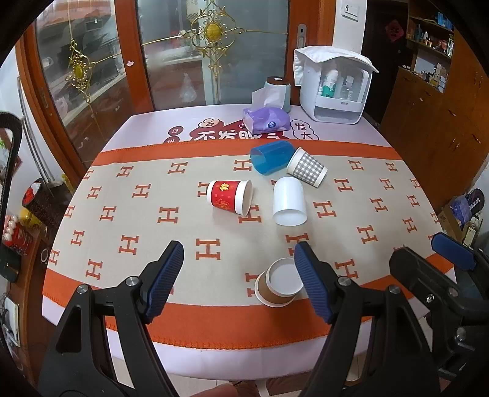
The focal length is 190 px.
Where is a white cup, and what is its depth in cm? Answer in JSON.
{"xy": [289, 201], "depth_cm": 34.9}
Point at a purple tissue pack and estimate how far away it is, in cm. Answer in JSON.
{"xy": [266, 119], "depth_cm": 57.2}
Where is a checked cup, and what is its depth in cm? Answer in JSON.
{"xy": [307, 167], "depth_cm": 41.6}
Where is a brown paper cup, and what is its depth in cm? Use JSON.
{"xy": [276, 289], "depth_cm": 22.3}
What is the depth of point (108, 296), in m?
0.064
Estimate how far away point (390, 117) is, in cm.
166.9
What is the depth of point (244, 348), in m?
0.226
